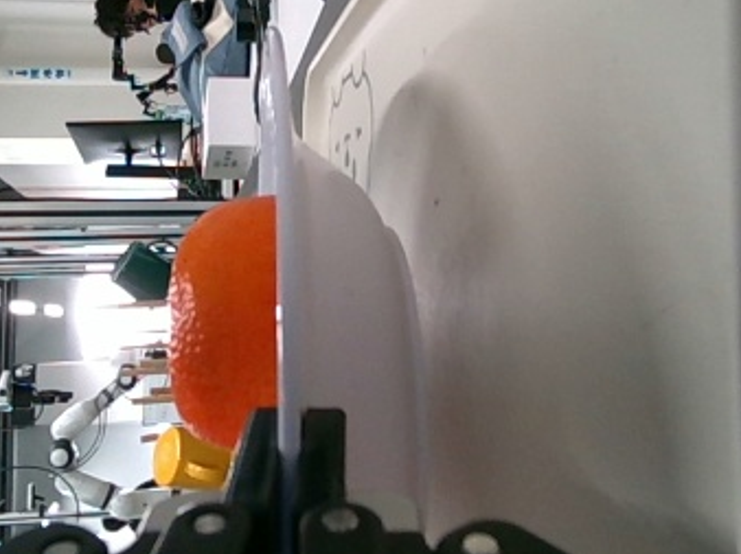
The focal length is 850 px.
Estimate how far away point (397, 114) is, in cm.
29.2
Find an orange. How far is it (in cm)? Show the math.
Location: (224, 263)
Edges: (222, 204), (222, 445)
Size in the image = 445 - 204 = 241 px
Physical size ~ 5.8 cm
Depth = focal length * physical size / size in the image = 850 * 5.8 / 241 = 20.5 cm
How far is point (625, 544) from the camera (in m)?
0.140
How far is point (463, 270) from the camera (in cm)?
22.3
